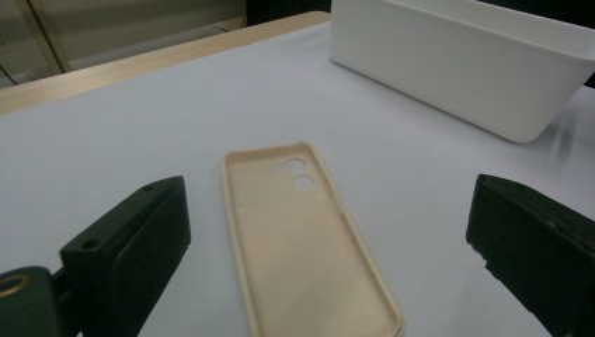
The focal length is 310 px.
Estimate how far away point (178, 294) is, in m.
0.177
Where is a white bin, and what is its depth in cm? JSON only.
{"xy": [494, 62], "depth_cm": 28.1}
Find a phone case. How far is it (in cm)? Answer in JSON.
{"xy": [315, 289], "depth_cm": 18.6}
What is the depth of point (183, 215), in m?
0.086
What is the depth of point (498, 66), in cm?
28.0
